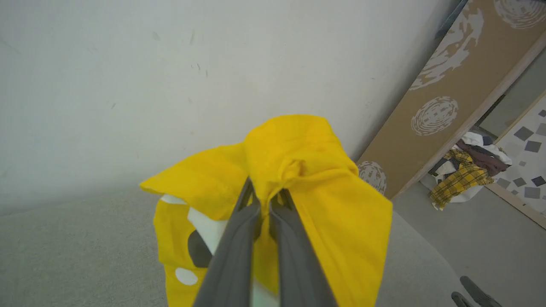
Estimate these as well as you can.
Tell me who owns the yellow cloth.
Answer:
The photo can't show who owns the yellow cloth, so I can't tell.
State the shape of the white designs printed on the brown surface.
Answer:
The white designs are round.
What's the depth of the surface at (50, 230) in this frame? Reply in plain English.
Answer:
Approximately 27.2 centimeters.
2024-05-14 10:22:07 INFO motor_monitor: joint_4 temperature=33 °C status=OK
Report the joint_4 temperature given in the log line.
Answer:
33 °C
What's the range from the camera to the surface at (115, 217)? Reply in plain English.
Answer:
The surface at (115, 217) sits about 31.5 centimeters away.
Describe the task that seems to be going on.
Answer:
A gripper seems to be picking up or holding a piece of cloth.
